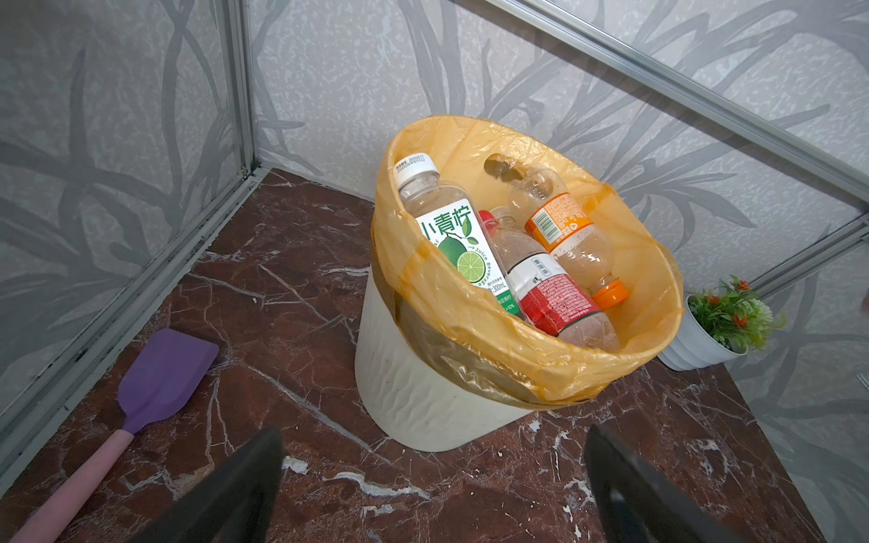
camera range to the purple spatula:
33cm.
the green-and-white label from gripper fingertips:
16cm.
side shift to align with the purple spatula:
Left: 29cm.
